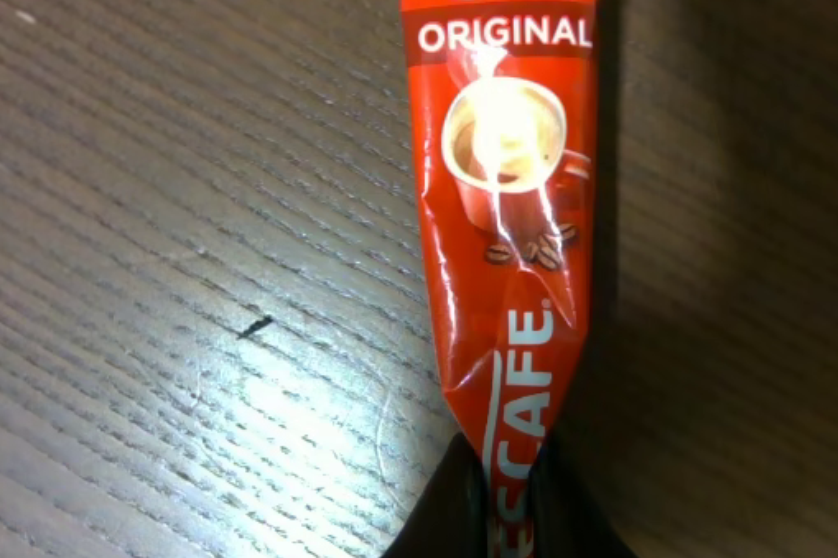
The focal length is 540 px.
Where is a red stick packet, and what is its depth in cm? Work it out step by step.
Position in the image: (498, 40)
Endpoints: (428, 283), (588, 283)
Size in pixels = 588 - 428 = 160 px
Real size ≈ 2.5 cm
Distance = focal length × real size / size in pixels = 540 × 2.5 / 160 = 8.4 cm
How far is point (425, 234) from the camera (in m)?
0.085
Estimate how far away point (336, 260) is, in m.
0.095
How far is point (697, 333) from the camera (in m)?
0.094
